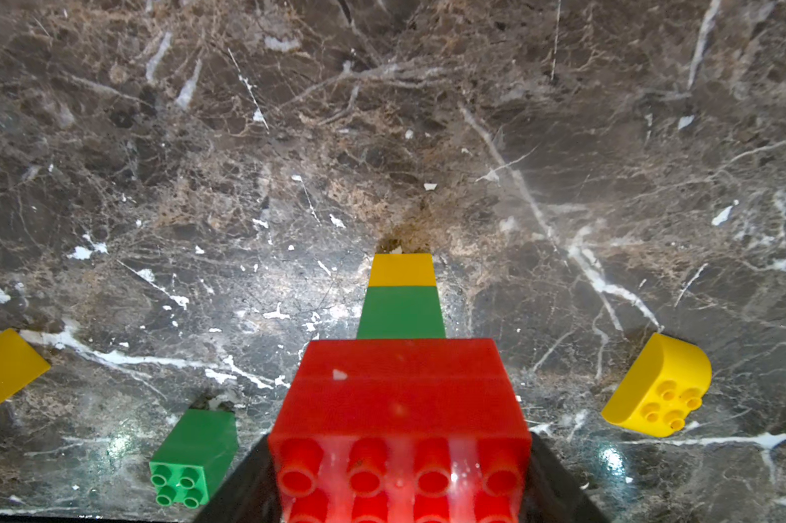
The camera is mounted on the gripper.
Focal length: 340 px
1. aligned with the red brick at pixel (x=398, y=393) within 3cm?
Yes
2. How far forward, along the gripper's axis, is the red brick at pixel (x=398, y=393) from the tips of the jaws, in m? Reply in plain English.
The fingertips would draw level with the red brick at pixel (x=398, y=393) after a forward move of 0.005m.
